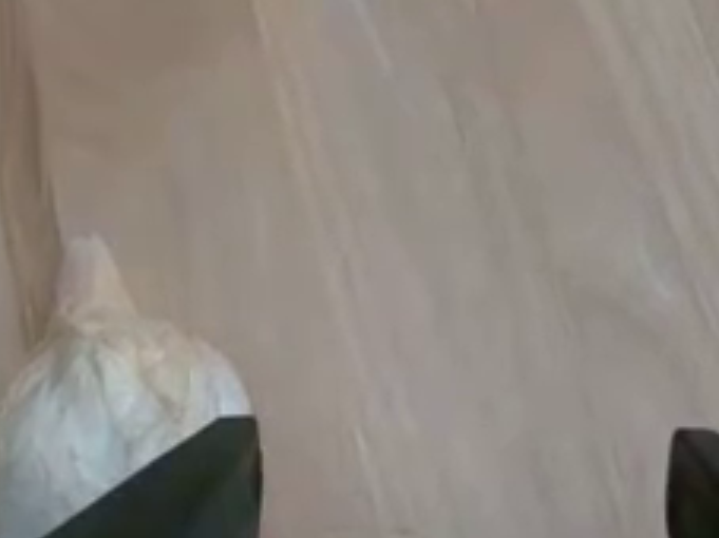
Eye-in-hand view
[INFO] range the whitish garlic bulb at pixel (x=96, y=400) to the surface at (x=473, y=245) (mm): 86
[INFO] range the surface at (x=23, y=235) to the surface at (x=330, y=438) (mm): 70
[INFO] range the surface at (x=302, y=213) to the surface at (x=163, y=469) (mm): 117
[INFO] range the surface at (x=521, y=197) to the surface at (x=106, y=270) (mm): 82
